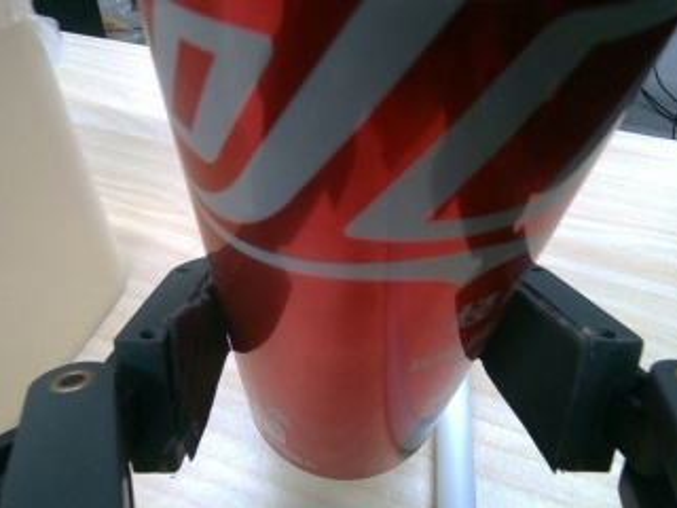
Q1. Which one is less deep in the scene, the red soda can at column 371, row 212 or pixel column 517, row 432?
A1. the red soda can at column 371, row 212

Q2. How much depth separates pixel column 441, row 348 from pixel column 555, row 265? No need to be exact. Say it as you would aloud.
A2. sixteen centimetres

Q3. Depth estimate for pixel column 466, row 475, please. No need to be exact. Say it as you would aloud.
A3. sixteen centimetres

Q4. Identify whichever of pixel column 123, row 346 and pixel column 15, row 310 lies farther from the camera.
A4. pixel column 15, row 310

Q5. Camera distance of pixel column 123, row 373? No need to be exact. Say it as you would aloud.
A5. seven centimetres

Q6. If you measured straight from pixel column 555, row 265 to the red soda can at column 371, row 212 with a ruler, what would you get? No need to be exact. Say it as you would aloud.
A6. twenty-one centimetres

Q7. Distance of pixel column 466, row 475 relative to pixel column 441, row 348? No need to be exact. Say it as you would aloud.
A7. eleven centimetres

